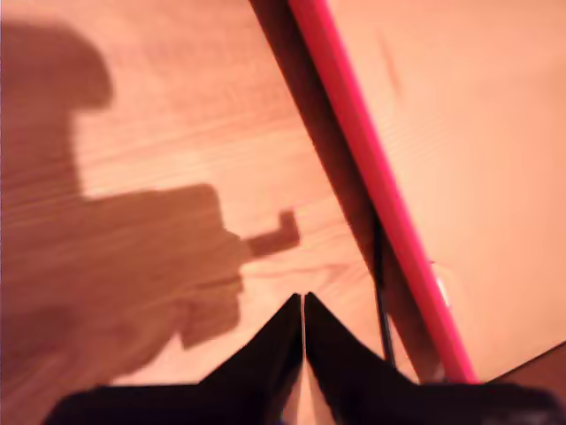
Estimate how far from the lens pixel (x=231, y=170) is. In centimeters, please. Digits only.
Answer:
19.4
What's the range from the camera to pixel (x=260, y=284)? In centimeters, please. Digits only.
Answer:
20.1
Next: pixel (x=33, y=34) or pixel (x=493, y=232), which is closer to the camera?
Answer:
pixel (x=33, y=34)
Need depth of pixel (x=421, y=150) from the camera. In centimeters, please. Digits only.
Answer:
27.0
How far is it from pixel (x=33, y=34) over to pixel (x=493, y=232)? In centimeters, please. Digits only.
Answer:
30.9
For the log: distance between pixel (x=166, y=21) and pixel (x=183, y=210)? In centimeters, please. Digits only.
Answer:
8.4
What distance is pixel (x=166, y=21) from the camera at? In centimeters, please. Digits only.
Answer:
17.9
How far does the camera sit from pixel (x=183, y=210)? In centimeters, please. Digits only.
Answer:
18.0
